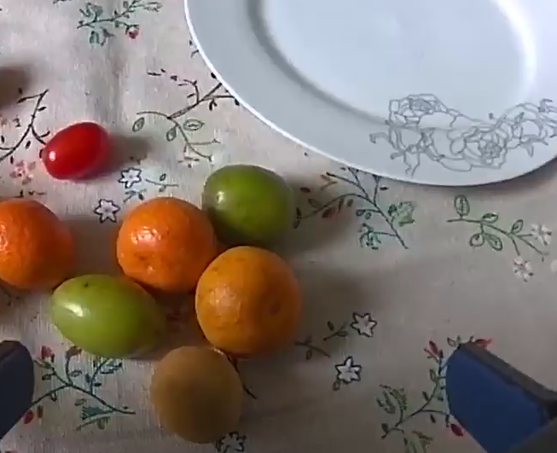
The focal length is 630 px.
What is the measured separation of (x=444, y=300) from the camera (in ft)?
0.757

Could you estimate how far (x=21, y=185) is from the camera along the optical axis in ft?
0.768

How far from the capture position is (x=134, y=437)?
190 mm

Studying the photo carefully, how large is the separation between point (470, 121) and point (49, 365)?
201 millimetres

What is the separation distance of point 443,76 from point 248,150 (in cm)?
10.3

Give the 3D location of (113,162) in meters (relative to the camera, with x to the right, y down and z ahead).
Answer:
(-0.065, -0.025, 0.243)

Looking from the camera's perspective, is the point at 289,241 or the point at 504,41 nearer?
the point at 289,241

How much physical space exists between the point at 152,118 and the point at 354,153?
8.5 cm

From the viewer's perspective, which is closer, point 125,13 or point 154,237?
point 154,237

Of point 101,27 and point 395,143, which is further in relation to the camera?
point 101,27

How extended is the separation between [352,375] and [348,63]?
143 mm

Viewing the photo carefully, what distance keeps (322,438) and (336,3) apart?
207 mm

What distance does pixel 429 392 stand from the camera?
8.32 inches

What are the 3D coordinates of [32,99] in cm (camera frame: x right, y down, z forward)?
(-10.4, -5.4, 25.2)

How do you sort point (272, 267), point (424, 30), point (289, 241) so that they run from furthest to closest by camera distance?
point (424, 30) → point (289, 241) → point (272, 267)

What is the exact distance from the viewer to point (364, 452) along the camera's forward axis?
0.648ft

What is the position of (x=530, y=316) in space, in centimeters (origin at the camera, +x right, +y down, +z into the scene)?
(9.7, 3.5, 23.1)

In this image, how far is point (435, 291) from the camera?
0.233 meters

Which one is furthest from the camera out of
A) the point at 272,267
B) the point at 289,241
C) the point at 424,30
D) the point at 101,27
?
the point at 424,30

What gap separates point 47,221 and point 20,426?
0.068m

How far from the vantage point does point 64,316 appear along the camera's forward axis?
0.624 feet

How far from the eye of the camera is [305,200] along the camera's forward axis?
24.5 cm

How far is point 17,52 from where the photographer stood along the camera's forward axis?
26.5cm
